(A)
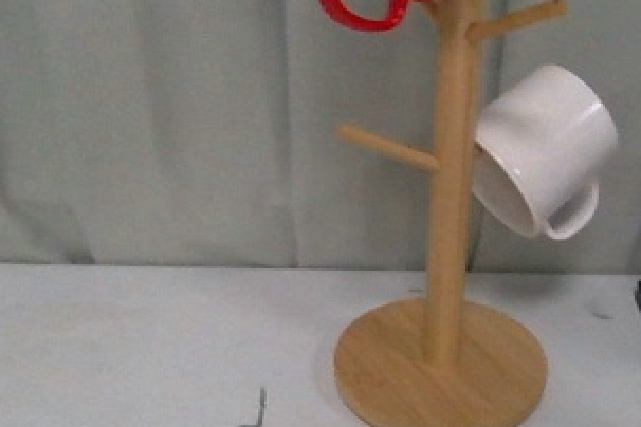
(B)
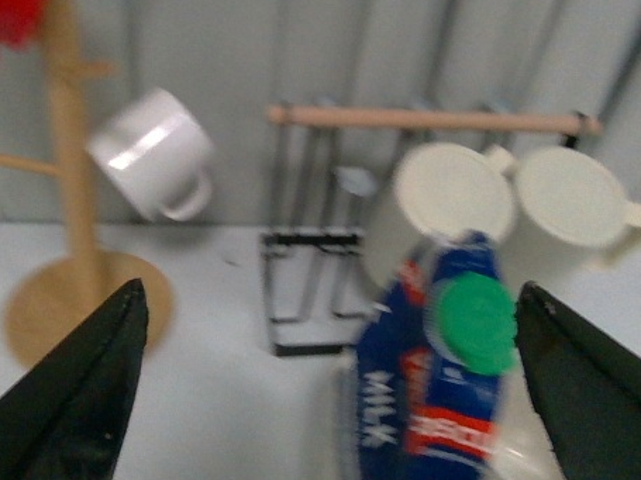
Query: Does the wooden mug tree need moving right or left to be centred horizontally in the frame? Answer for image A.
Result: left
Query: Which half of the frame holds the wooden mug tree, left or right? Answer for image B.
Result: left
